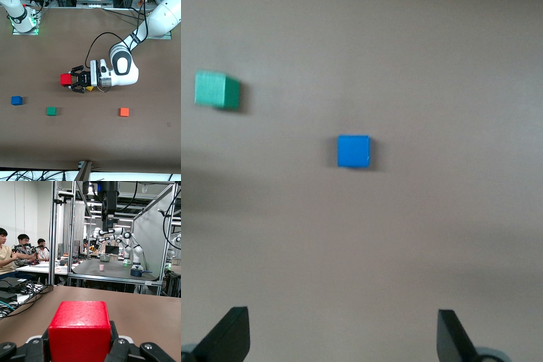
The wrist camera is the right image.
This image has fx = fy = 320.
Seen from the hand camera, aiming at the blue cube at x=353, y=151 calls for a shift up.
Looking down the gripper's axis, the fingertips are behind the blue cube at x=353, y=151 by 36.4 centimetres.
